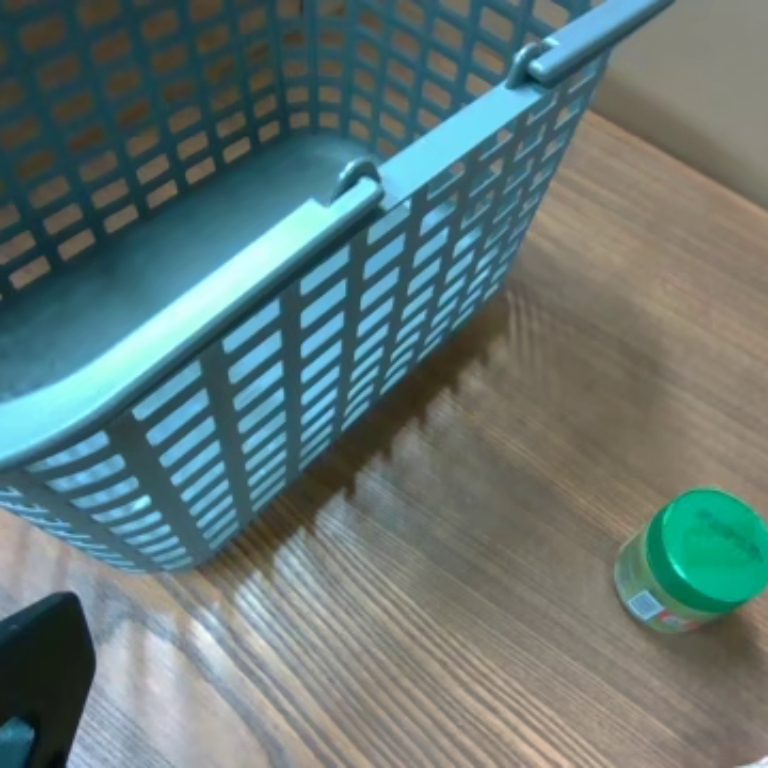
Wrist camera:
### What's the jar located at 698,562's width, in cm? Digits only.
6.2

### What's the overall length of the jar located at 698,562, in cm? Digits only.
9.8

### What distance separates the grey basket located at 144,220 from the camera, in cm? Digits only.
53.0

